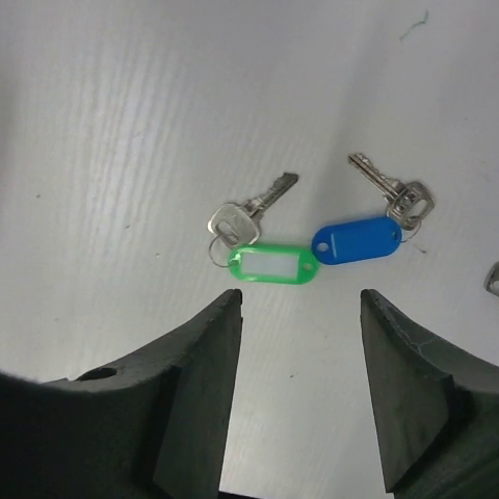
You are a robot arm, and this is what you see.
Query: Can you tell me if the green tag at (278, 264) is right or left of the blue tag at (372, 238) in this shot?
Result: left
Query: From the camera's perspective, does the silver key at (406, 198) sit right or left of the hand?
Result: right
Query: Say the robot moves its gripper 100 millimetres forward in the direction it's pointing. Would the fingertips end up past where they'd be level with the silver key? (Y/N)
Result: Y
